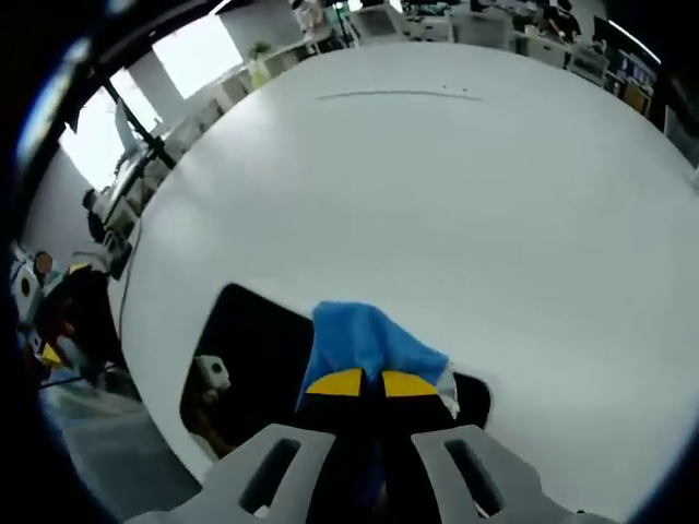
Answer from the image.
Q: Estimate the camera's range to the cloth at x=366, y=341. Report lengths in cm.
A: 11.4 centimeters.
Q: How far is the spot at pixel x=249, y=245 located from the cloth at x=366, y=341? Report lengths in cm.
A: 15.9 centimeters.
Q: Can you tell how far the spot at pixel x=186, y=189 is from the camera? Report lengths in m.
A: 0.341 meters.
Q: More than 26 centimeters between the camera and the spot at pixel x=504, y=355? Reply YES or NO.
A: NO.
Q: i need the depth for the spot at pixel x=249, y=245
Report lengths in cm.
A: 20.9 centimeters.
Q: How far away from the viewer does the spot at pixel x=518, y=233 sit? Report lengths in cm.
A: 14.7 centimeters.
